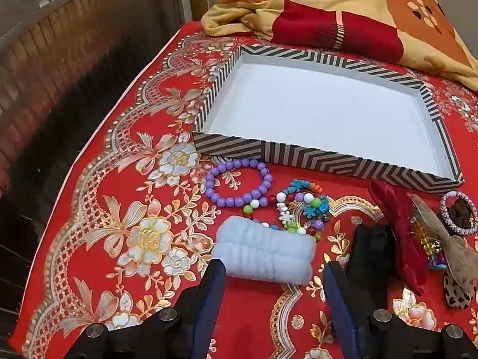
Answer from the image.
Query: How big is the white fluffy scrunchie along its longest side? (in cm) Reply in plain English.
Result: The physical length of the white fluffy scrunchie comes to roughly 7.8 cm.
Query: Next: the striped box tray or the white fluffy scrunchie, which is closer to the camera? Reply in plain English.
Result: Comparing the striped box tray and the white fluffy scrunchie, the smaller distance from the camera belongs to the white fluffy scrunchie.
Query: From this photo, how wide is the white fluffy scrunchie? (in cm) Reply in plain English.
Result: The breadth of the white fluffy scrunchie is about 4.2 cm.
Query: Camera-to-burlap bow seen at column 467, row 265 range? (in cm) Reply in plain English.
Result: The camera depth at the burlap bow seen at column 467, row 265 is 19.3 cm.
